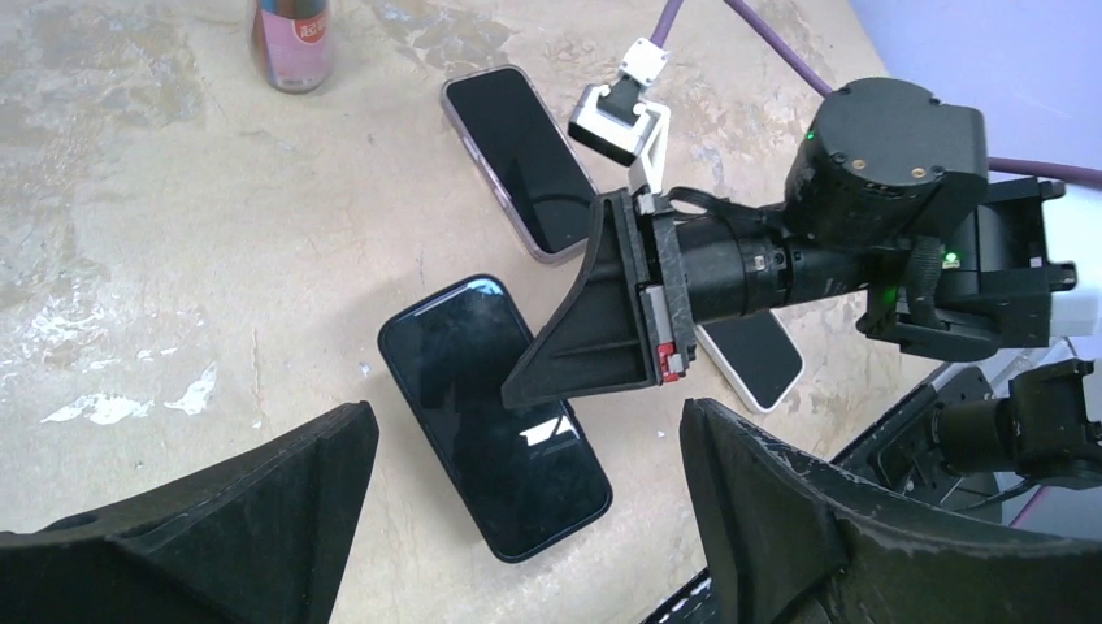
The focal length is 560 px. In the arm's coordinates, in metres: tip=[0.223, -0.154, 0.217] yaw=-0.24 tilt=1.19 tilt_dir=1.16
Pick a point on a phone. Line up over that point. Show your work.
Phone: pixel (517, 458)
Going straight down, the gripper lands at: (407, 462)
Gap right in the image ≈ 0.052 m
Gap up in the image ≈ 0.001 m
Image right, in the arm's axes = (cos(yaw), sin(yaw)) = (cos(-0.24), sin(-0.24)) = (0.971, -0.238)
Image up, in the arm's axes = (-sin(yaw), cos(yaw)) = (0.238, 0.971)
Move = gap right · image right + gap up · image up = 0.052 · (0.971, -0.238) + 0.001 · (0.238, 0.971) = (0.051, -0.011) m
Target = tip + move = (0.223, -0.154) + (0.051, -0.011) = (0.274, -0.165) m
Length of the move = √(0.051² + (-0.011)²) = 0.052 m
Lined up before the move (within 0.02 m)? 0.052 ≥ 0.02, so no
